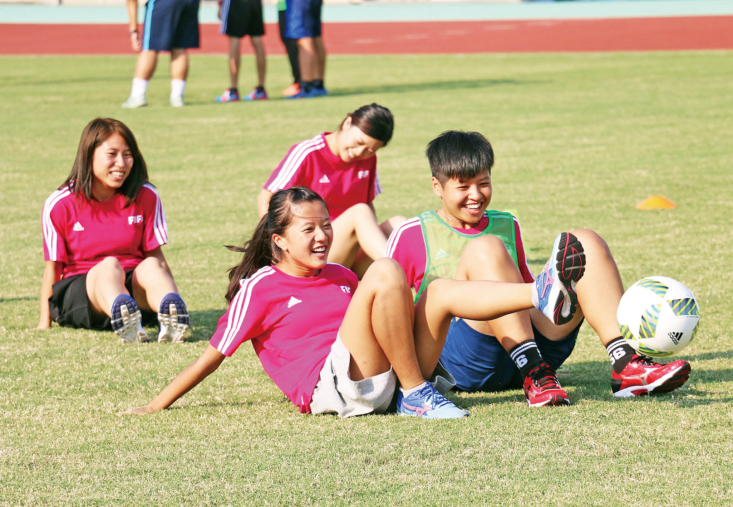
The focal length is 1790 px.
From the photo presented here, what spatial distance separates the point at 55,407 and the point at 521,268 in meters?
1.92

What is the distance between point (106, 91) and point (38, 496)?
23278 millimetres

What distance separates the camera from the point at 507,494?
506cm

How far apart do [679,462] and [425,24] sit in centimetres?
5700

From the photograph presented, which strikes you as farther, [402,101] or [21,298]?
[402,101]

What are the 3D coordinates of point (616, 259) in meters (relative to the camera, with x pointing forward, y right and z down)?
(11.43, 1.59, 0.04)

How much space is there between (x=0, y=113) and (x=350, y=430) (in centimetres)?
1865

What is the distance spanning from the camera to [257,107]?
81.9 feet

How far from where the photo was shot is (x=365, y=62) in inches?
1485

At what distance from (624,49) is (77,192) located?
3260cm

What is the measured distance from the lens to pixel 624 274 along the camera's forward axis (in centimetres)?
1075

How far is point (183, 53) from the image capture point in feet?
77.4

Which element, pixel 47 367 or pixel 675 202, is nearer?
pixel 47 367

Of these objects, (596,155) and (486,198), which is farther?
(596,155)

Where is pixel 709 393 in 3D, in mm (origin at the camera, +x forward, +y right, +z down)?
(6754, 1290, 527)

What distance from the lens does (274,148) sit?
65.0 feet

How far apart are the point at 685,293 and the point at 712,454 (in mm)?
1032

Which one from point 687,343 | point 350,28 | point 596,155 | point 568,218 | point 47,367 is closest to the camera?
point 687,343

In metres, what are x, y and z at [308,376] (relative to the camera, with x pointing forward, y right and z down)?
(6.55, -0.21, 0.45)

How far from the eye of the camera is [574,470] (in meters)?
5.34

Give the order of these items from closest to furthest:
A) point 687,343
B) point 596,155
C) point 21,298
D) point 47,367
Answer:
point 687,343
point 47,367
point 21,298
point 596,155

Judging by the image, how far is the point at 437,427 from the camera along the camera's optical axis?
6.10 metres

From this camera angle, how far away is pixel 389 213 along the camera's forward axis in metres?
14.4
